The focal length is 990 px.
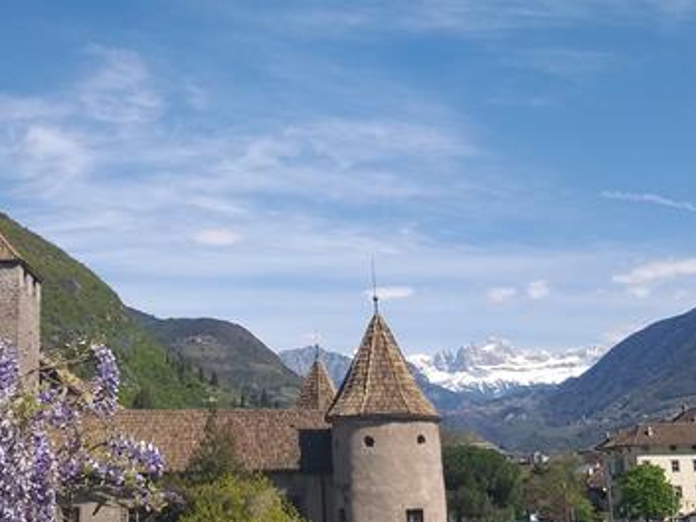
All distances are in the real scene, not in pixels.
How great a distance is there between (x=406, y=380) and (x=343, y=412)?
255 cm

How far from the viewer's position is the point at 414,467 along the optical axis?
110 ft

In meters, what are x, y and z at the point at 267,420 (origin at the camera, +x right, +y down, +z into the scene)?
(-3.13, 6.10, 38.36)

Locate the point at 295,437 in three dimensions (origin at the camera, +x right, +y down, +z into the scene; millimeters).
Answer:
(-2014, 6574, 37360)

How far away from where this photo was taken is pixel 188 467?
33308 mm

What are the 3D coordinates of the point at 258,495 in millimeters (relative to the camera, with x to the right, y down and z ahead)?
(-2931, 7499, 32075)

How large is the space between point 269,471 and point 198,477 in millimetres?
4216

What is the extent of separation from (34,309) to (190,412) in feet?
24.4

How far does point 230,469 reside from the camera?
32281 mm

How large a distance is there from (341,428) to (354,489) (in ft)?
6.75

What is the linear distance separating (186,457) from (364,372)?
23.9ft

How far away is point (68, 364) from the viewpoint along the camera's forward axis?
791 centimetres

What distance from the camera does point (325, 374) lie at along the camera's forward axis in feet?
144

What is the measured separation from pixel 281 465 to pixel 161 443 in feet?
14.5

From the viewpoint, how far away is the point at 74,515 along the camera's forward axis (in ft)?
28.3

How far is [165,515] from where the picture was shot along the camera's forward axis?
3329 centimetres

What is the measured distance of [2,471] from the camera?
6961 millimetres

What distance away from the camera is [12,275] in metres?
33.1
